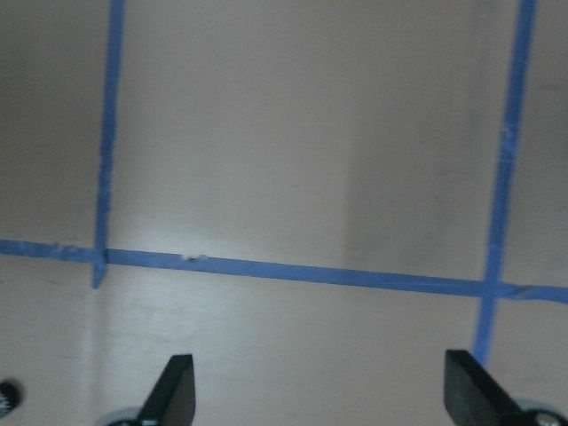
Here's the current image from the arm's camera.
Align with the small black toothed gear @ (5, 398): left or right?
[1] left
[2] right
1

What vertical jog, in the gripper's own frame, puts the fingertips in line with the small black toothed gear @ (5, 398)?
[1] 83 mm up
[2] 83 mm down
2

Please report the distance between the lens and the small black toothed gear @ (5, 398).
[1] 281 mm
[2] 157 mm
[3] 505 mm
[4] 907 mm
1

